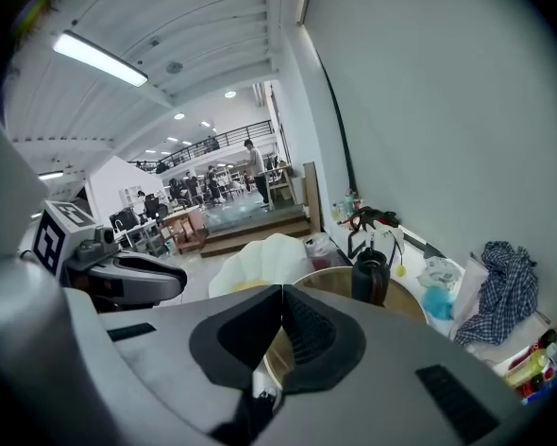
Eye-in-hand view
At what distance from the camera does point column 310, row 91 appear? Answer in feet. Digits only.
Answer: 3.3
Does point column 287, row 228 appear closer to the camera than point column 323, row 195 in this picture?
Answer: no
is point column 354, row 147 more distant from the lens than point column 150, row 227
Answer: no
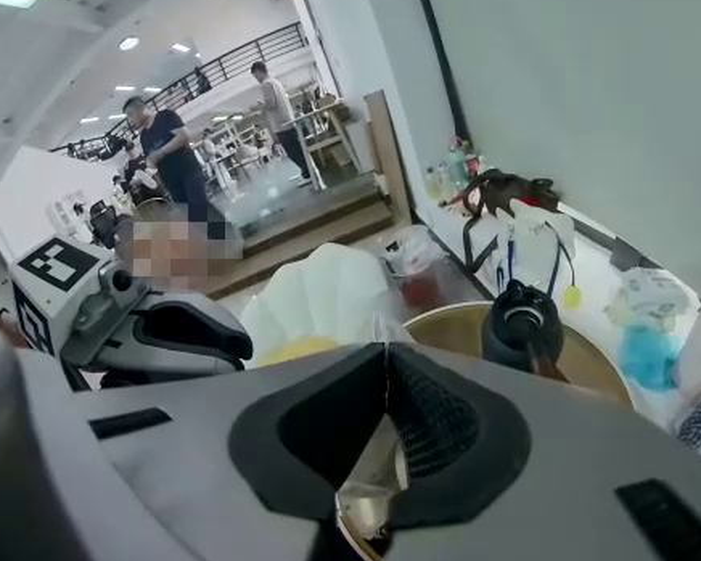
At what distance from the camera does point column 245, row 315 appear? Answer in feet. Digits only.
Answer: 3.8
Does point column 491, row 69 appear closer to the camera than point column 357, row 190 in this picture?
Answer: yes
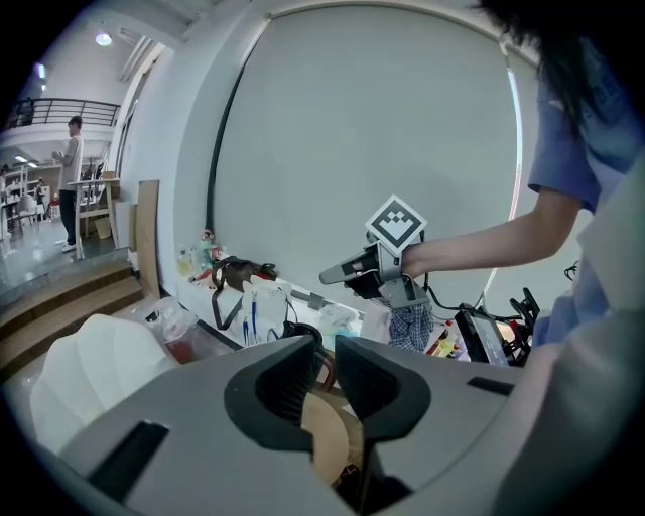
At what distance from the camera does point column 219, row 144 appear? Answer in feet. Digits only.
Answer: 2.4
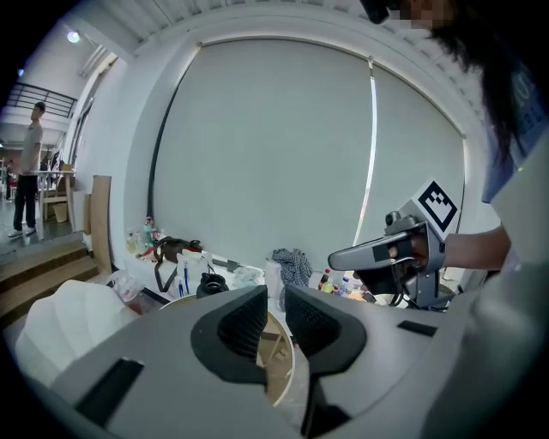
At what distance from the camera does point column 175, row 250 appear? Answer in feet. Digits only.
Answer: 2.7
